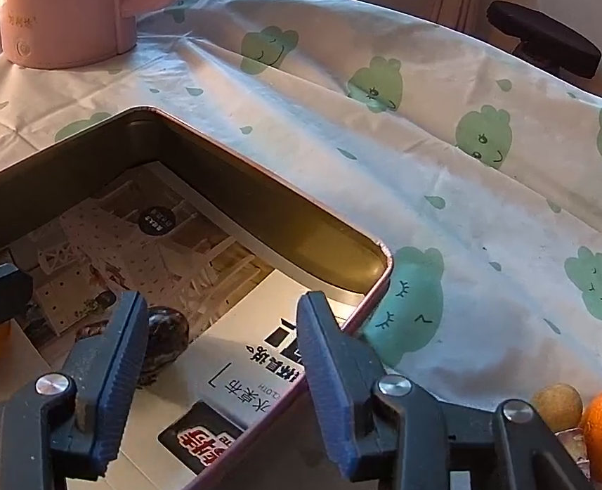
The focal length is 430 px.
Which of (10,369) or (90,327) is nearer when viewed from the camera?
(10,369)

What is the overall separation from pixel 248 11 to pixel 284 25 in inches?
1.43

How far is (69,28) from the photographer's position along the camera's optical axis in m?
0.286

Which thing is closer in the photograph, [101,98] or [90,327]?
[90,327]

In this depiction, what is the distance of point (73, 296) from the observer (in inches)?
6.62

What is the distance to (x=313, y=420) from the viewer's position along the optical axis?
155 millimetres

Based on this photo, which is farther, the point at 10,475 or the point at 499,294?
the point at 499,294

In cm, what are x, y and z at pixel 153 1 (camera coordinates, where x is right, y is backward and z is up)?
(-11.6, -29.9, 20.1)

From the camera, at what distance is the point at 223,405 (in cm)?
14.9

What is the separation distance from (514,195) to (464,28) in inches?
82.89

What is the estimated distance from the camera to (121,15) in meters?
0.309

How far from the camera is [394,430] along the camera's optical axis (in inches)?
2.97

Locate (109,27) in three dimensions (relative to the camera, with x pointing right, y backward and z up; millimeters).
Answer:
(-159, -308, 186)

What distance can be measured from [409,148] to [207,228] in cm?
15.4

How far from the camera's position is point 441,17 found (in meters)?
1.938

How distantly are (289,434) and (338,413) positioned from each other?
0.255ft

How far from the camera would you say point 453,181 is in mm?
272
